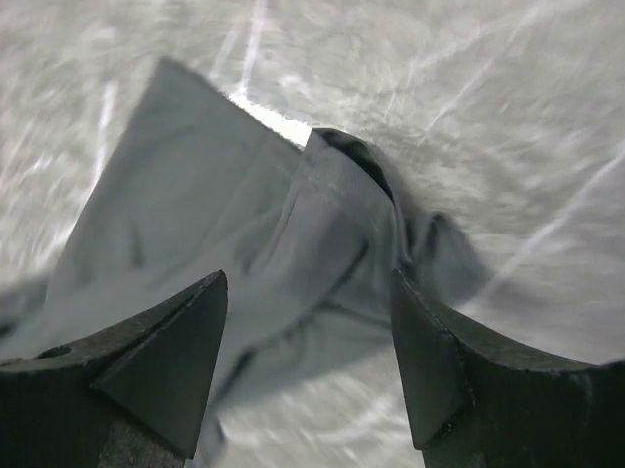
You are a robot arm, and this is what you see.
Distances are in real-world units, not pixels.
Operator: need distance point (427,393) to point (58,212)
Robot: 292 millimetres.
Operator: Which one is less deep in the scene, point (427,393) or point (126,16)?
Robot: Point (427,393).
Operator: Work out how far point (366,119) is from the camera's viewpoint.
Robot: 210 millimetres.
